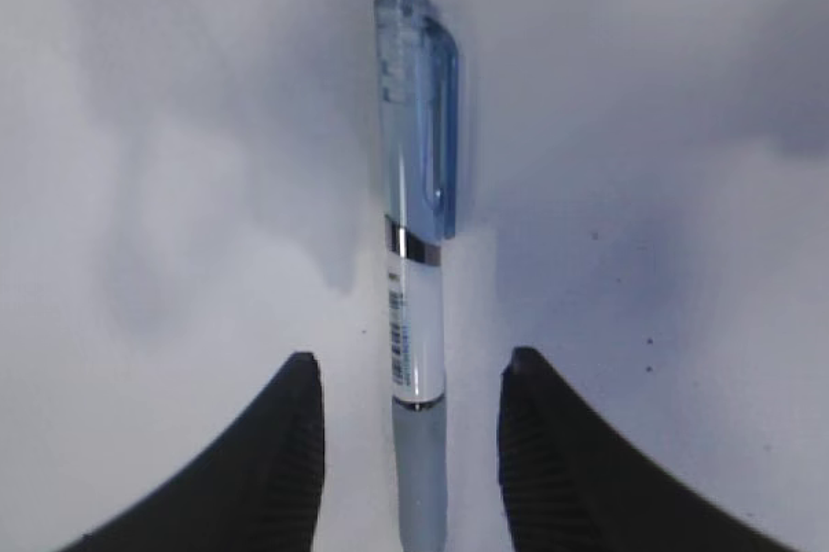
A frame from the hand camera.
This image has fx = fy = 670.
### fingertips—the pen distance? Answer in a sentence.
It's 59 millimeters.

